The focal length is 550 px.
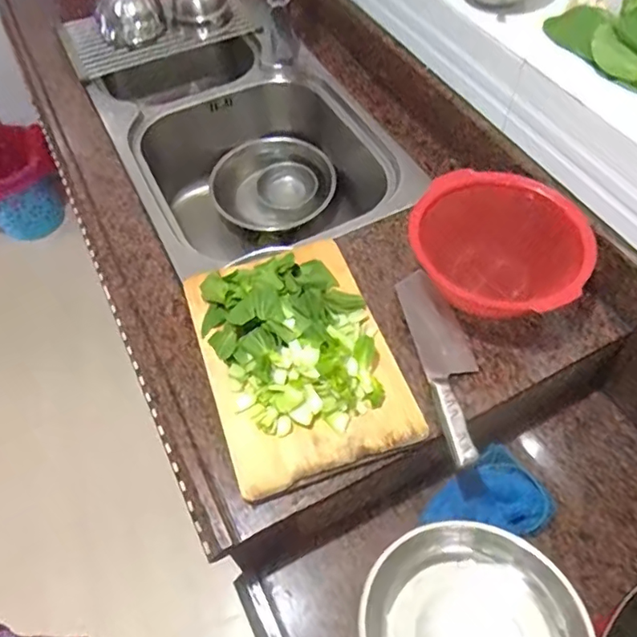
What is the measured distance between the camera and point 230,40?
41.98 inches

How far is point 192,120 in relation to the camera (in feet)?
3.233

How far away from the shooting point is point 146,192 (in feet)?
2.710

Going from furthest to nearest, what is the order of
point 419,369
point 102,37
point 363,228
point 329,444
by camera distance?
1. point 102,37
2. point 363,228
3. point 419,369
4. point 329,444

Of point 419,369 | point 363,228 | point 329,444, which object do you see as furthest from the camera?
point 363,228

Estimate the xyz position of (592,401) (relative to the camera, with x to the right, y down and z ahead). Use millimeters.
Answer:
(393, 119, 788)

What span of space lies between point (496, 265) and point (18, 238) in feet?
5.064

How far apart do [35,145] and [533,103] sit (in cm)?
118.4

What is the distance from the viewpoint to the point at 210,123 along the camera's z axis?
100.6 centimetres

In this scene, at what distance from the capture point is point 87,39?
98.9cm

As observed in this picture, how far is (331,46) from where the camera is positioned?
1000 millimetres

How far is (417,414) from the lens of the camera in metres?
0.624

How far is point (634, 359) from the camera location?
2.335ft

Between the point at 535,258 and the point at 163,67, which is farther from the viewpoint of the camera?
the point at 163,67

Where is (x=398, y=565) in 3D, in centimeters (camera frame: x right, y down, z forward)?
(7.5, 23.0, 51.2)

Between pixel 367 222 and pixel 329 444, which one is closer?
pixel 329 444

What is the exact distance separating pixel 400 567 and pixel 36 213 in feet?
4.956

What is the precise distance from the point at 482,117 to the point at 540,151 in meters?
0.103

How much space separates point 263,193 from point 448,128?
0.372 meters

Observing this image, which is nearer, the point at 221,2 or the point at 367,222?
the point at 367,222

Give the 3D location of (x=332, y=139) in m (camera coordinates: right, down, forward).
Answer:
(0.028, -0.354, 1.087)

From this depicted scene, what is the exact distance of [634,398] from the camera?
2.424 ft

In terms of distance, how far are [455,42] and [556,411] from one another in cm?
53.4
